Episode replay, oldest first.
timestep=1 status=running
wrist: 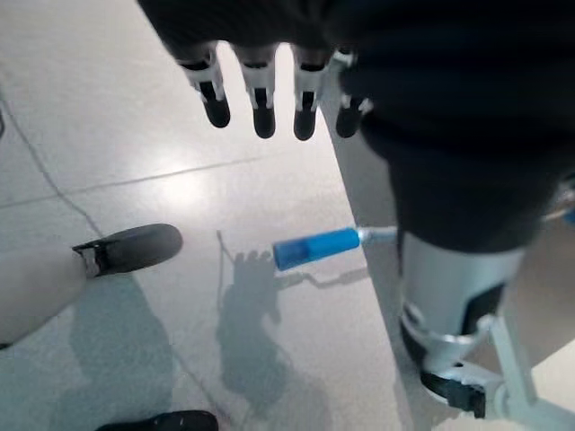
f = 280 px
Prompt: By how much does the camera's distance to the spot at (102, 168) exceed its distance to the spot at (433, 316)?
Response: About 36.2 centimetres

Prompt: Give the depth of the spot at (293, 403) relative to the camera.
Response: About 50.8 centimetres

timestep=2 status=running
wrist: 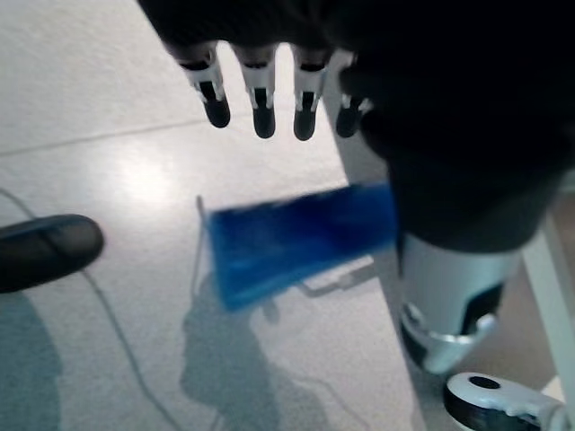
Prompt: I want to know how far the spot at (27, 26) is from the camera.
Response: About 36.3 centimetres

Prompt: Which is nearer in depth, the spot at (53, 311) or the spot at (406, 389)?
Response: The spot at (53, 311)

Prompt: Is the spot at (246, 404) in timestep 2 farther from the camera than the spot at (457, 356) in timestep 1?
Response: Yes

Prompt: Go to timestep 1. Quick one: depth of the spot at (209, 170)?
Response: About 55.4 centimetres

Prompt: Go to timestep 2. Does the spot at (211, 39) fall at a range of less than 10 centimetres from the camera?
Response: Yes

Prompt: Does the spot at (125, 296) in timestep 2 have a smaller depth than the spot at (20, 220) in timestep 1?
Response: Yes

